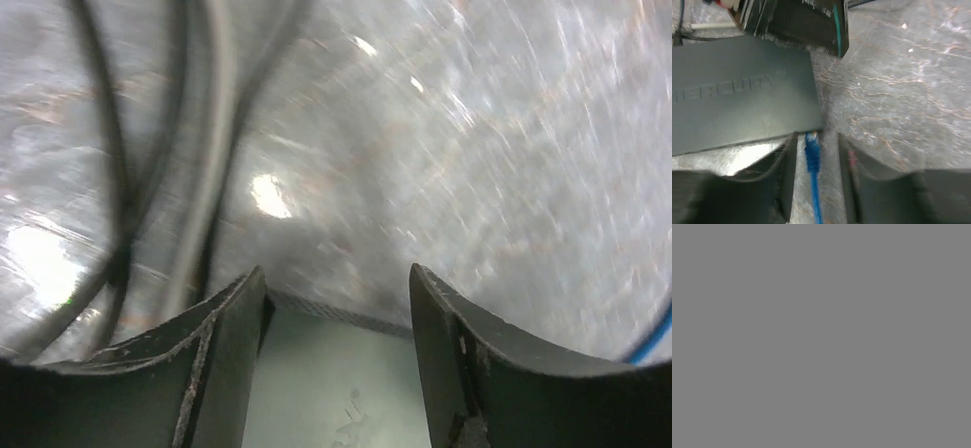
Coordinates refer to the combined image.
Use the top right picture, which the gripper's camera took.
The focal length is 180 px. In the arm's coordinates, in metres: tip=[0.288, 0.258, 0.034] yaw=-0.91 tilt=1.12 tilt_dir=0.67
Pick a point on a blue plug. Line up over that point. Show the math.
Blue plug: pixel (812, 147)
Spot straight below the gripper: (818, 140)
Offset right in the picture ≈ -0.006 m
Offset up in the picture ≈ -0.007 m
Picture right, in the arm's axes = (cos(yaw), sin(yaw)) = (cos(-0.91), sin(-0.91)) = (0.614, -0.790)
Picture up, in the arm's axes = (-sin(yaw), cos(yaw)) = (0.790, 0.614)
Move = offset right × picture right + offset up × picture up = -0.006 × (0.614, -0.790) + (-0.007) × (0.790, 0.614) = (-0.009, 0.000) m
Goal = tip + move = (0.288, 0.258) + (-0.009, 0.000) = (0.279, 0.258) m
Distance to move = √((-0.009)² + 0.000²) = 0.009 m
Lined up before moving (within 0.02 m)? 0.009 < 0.02, so yes
